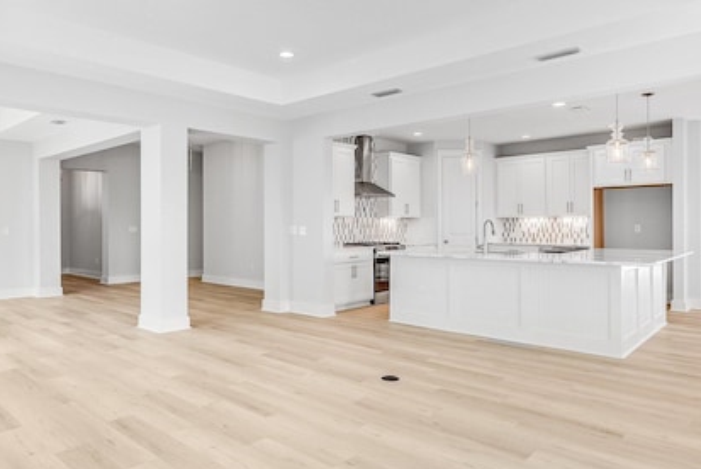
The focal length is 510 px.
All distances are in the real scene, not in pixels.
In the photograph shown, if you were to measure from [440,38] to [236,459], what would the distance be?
3916mm

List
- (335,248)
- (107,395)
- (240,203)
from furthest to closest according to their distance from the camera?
(240,203), (335,248), (107,395)

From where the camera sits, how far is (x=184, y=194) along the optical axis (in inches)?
236

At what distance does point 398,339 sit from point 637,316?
2429 millimetres

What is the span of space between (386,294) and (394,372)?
4012mm

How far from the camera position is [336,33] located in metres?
4.72

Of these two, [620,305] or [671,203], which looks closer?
[620,305]

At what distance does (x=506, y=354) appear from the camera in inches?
193

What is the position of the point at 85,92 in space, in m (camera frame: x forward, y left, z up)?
(5.09, 2.70, 1.44)

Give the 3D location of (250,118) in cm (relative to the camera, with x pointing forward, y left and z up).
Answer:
(678, 135, 156)

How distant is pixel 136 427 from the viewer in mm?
3102

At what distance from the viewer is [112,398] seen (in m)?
3.60

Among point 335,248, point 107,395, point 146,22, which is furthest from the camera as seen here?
point 335,248

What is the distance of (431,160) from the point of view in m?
9.57

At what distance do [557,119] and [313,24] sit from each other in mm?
4645

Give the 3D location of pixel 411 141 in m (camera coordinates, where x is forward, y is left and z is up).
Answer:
(9.64, -1.14, 1.75)

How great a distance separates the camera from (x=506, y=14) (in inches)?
168

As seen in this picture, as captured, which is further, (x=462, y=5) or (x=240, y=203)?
(x=240, y=203)

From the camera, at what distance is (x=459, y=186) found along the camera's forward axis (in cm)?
951

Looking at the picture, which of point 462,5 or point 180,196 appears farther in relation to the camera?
point 180,196

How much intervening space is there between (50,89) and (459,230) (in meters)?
6.92

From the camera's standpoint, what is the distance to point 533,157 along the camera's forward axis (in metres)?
9.38

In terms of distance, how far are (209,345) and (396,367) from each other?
199cm
